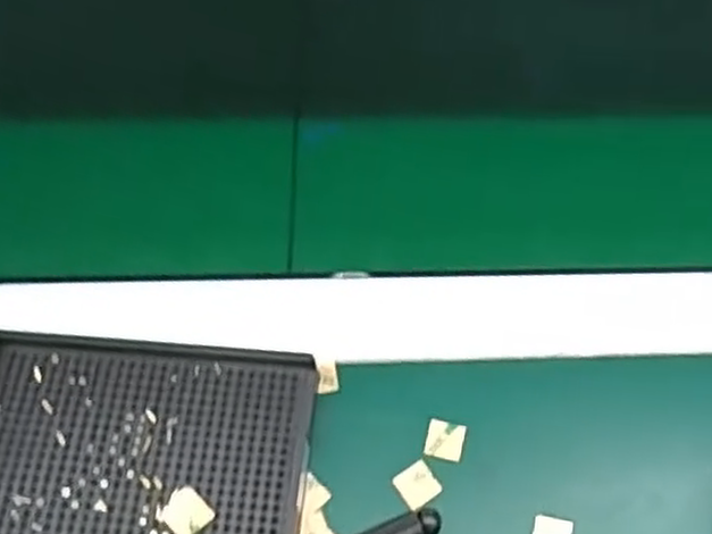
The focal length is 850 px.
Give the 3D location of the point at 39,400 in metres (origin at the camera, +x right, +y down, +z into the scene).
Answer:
(-0.130, 0.055, 0.360)

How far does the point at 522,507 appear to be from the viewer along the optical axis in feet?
1.140

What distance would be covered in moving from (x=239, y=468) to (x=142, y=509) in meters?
0.040

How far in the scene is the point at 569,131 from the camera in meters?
0.624

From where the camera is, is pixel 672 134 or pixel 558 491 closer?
pixel 558 491

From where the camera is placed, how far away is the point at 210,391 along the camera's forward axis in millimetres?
362

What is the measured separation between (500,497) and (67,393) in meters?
0.185

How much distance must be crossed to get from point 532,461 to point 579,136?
33.5 centimetres

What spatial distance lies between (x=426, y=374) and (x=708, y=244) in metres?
0.323

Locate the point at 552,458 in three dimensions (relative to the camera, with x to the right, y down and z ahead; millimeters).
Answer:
(84, 82, 356)

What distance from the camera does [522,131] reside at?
0.626 metres

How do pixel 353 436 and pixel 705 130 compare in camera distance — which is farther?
pixel 705 130

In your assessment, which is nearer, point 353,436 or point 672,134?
point 353,436

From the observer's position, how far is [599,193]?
625mm

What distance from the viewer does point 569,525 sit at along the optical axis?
34.3 cm

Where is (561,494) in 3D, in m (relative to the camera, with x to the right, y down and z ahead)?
(0.086, 0.096, 0.349)

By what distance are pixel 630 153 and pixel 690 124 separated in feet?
0.153

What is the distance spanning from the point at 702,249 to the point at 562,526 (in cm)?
33.0

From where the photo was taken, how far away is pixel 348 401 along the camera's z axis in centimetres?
37.3

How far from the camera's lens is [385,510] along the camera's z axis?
1.147 feet

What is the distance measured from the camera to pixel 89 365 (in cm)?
36.8
